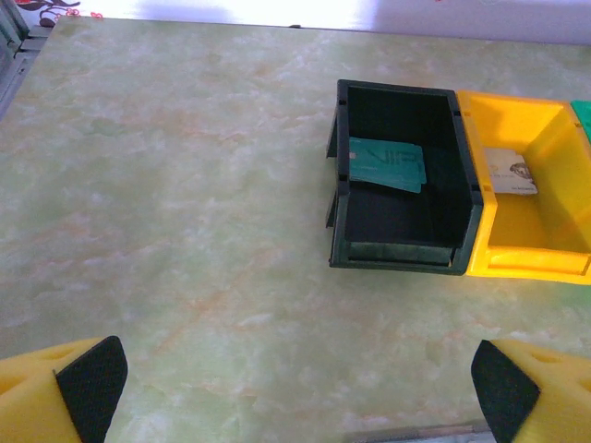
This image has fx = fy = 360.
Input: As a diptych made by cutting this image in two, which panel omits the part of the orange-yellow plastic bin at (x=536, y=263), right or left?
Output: Left.
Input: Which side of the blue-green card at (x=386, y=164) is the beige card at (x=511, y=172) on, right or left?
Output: Right.
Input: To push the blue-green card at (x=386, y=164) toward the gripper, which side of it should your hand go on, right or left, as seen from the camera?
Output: Right.
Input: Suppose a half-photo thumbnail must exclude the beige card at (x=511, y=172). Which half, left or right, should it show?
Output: Left.
